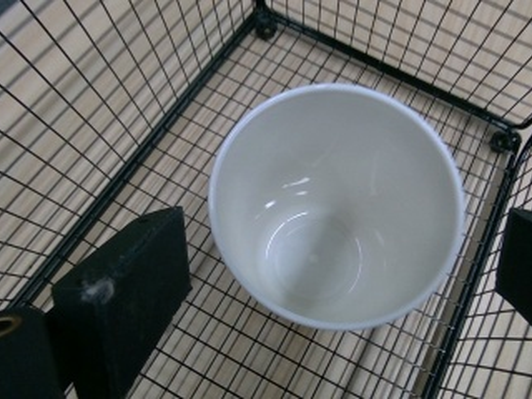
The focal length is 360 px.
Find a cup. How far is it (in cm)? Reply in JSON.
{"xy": [338, 203], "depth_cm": 19.0}
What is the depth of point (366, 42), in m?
0.260
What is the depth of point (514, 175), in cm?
22.2
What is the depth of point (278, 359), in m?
0.184
